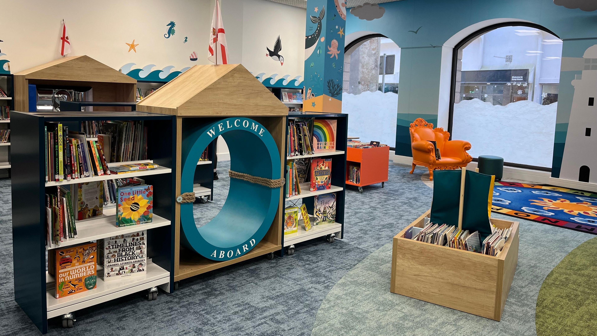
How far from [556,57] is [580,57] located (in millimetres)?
717

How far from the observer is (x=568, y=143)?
25.4 feet

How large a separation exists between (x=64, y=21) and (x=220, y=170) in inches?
143

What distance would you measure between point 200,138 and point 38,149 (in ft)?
3.32

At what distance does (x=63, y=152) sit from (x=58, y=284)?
79 cm

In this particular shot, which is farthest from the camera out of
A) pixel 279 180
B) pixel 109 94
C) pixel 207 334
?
pixel 109 94

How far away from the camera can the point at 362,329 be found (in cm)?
273

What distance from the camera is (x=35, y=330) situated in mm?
2564

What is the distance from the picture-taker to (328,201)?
4387 millimetres

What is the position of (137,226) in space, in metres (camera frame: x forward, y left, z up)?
(2.88, 1.06, -0.38)

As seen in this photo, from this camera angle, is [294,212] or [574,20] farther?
[574,20]

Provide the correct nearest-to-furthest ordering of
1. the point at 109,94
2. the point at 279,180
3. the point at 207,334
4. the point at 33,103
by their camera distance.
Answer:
1. the point at 207,334
2. the point at 279,180
3. the point at 33,103
4. the point at 109,94

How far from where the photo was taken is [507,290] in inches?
126

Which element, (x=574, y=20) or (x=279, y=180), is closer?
(x=279, y=180)

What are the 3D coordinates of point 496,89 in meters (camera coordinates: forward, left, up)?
(9.08, -4.10, 1.62)

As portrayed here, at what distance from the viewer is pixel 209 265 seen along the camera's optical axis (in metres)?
3.31

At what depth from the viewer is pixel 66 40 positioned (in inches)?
290

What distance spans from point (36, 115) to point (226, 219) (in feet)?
5.99

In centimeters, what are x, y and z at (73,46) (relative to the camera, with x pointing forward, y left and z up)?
(761, 390, 211)

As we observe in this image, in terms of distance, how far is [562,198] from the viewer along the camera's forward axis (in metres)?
6.82

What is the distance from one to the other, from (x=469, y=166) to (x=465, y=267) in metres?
6.57

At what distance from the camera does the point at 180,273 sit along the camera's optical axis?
3131 millimetres

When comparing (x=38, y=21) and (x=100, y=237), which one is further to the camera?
(x=38, y=21)
